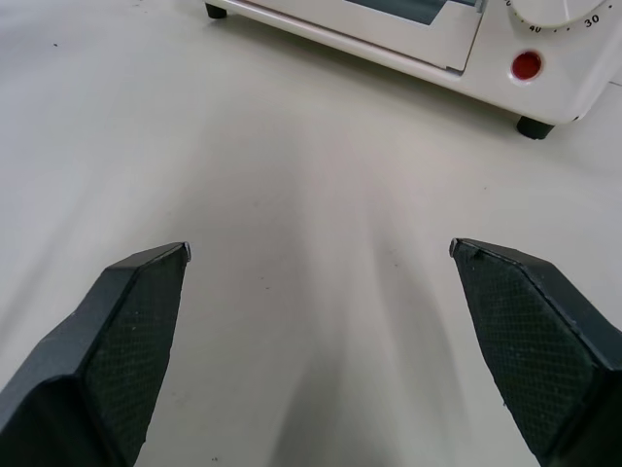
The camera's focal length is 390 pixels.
Prompt: how far is the spot at 74,252 from the spot at 273,352 in real life
Response: roughly 9.0 cm

Prompt: how far is the spot at 107,375 from the spot at 515,402 in real life
Response: roughly 7.4 cm

Prompt: how far is the spot at 140,195 from the spot at 30,247 in real life
Response: roughly 4.6 cm

Prompt: How far does the spot at 305,126 lie from the point of view of this shot?
Response: roughly 20.9 cm

Prompt: does the spot at 74,252 sit further than 10 cm away from the lens
Response: yes

Prompt: Does the spot at 515,402 fall at a range of less than 20 cm from the camera?
Response: yes

Prompt: Give me the range from the camera to the spot at 107,375.
Response: roughly 6.0 cm

Prompt: So how far away from us is the spot at 140,195 in this picture?
Response: roughly 17.0 cm

